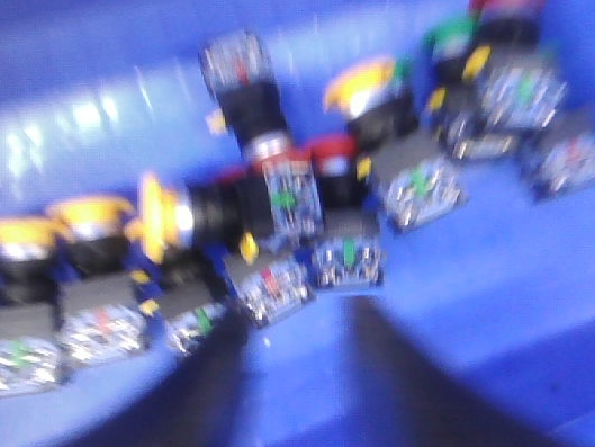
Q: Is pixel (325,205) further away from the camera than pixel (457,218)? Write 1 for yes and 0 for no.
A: 0
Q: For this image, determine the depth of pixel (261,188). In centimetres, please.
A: 23.2cm
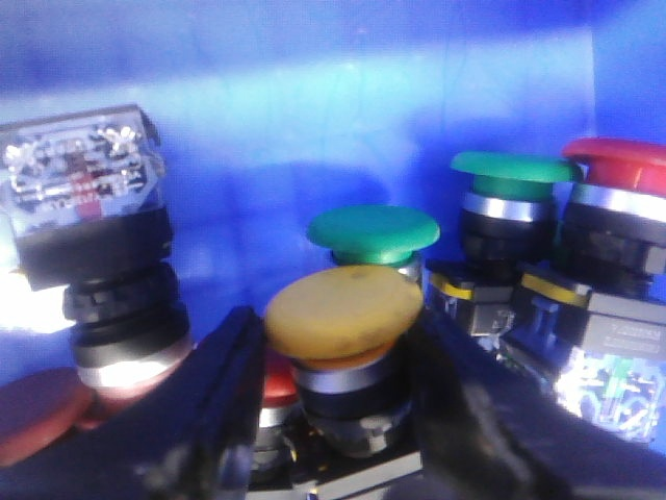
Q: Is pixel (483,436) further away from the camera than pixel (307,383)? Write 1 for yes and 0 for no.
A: 0
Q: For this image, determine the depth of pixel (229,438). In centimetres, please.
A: 8.4cm
